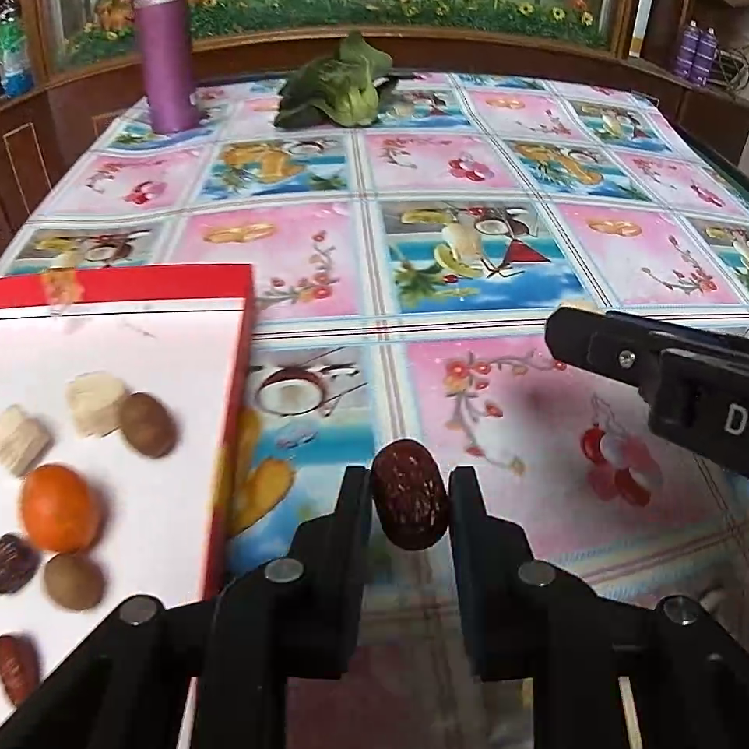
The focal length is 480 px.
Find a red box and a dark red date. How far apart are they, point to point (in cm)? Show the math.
Red box: at (231, 394), depth ≈ 18.2 cm
Dark red date: at (409, 505), depth ≈ 11.4 cm
Gap in the image plane ≈ 7.4 cm
Depth gap = 18.2 - 11.4 = 6.8 cm
Distance = √(gap in the image plane² + depth gap²) = √(7.4² + 6.8²) = 10.0 cm
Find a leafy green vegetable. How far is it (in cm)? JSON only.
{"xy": [337, 90], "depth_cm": 42.6}
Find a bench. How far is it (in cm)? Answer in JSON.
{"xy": [645, 254], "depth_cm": 33.3}
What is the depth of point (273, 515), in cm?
17.7
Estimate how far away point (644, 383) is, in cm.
12.1
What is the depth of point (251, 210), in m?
0.33
